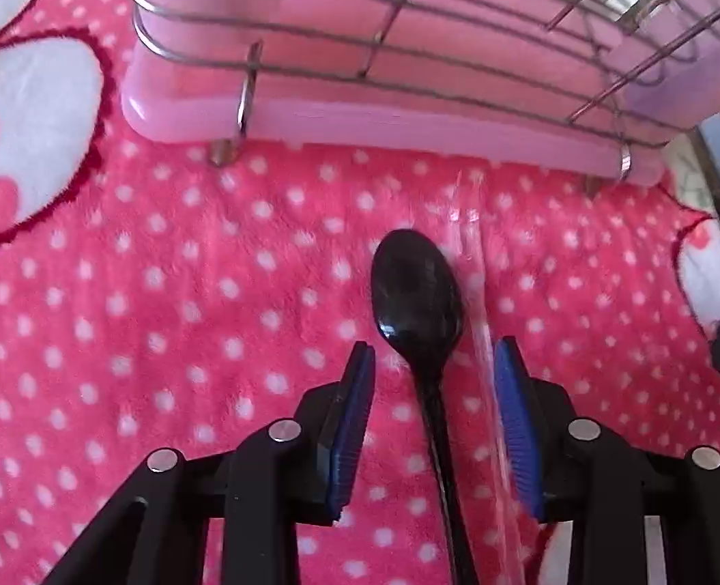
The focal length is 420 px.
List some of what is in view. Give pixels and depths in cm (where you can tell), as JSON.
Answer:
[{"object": "pink dotted towel", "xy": [159, 271], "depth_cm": 13.8}, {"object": "clear plastic fork", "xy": [478, 285]}, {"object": "black spoon", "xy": [415, 298], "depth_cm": 15.3}]

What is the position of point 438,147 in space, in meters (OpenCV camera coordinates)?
(0.029, -0.055, 0.150)

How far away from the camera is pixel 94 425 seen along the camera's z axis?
0.12 meters

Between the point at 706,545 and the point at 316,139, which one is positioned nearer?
the point at 706,545

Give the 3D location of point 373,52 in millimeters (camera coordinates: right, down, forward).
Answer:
(2, -76, 119)

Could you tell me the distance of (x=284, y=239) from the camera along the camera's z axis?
0.15 metres

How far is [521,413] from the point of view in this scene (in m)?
0.09

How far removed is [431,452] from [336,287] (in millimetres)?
70

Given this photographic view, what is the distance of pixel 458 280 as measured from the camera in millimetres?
165

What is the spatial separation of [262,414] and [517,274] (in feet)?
0.40

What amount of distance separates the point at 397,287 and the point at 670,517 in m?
0.12

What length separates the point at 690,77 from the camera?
0.401 feet

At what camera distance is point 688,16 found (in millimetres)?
107

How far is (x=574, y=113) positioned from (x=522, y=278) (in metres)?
0.08

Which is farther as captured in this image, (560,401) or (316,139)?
(316,139)

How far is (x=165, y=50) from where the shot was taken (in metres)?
0.11

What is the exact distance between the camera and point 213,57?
0.388 ft

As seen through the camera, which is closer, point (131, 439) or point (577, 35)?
point (131, 439)
